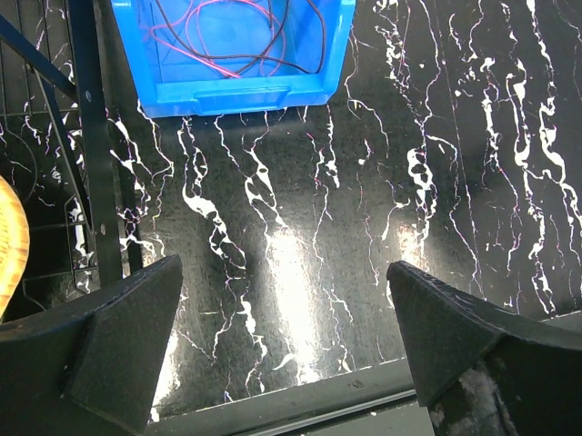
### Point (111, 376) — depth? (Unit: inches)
I'd say 3.6 inches.

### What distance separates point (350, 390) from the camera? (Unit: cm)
Somewhere near 33.4 centimetres.

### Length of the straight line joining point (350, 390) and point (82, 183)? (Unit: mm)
I'd say 287 millimetres.

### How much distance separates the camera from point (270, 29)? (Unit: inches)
Depth: 13.0 inches.

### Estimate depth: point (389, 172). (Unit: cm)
It's 35.3 centimetres away.

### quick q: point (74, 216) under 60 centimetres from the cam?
yes

